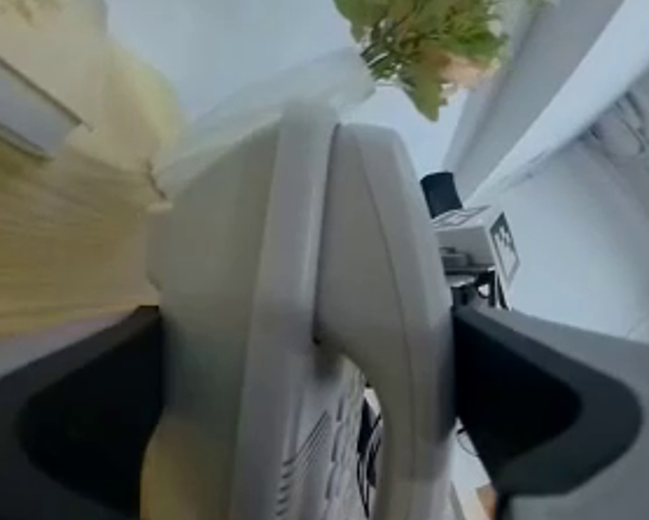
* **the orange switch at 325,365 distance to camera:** not visible
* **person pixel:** can't see any person
